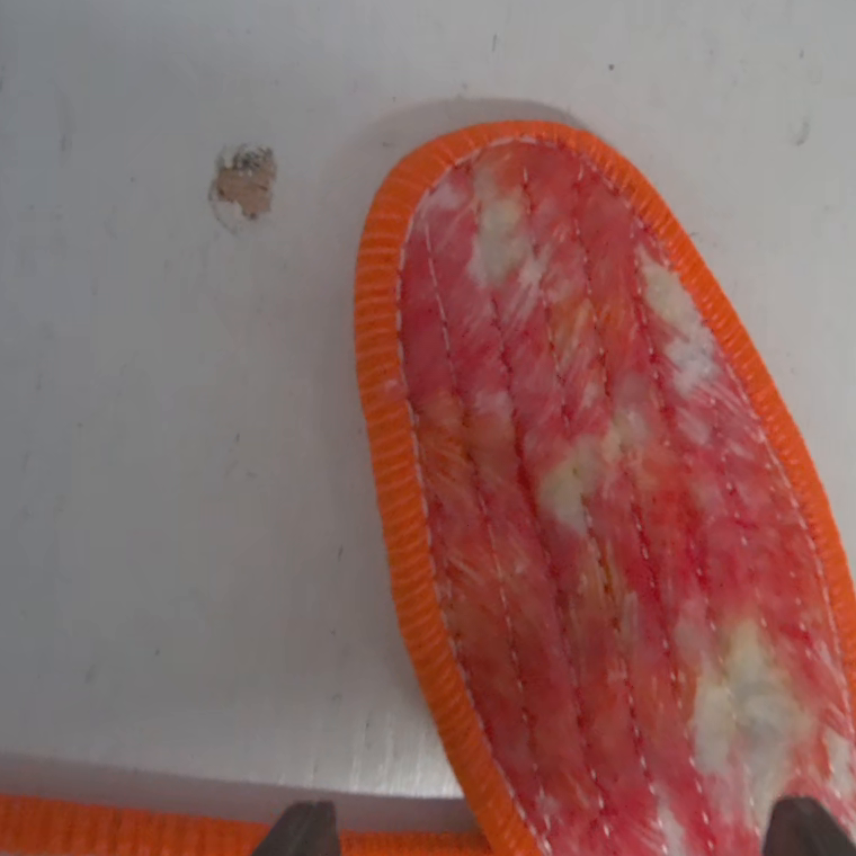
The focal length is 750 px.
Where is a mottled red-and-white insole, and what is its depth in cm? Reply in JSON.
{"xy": [620, 572], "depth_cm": 13.4}
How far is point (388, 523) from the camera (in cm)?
12.5
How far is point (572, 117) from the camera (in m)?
0.140
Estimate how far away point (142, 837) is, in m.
0.121
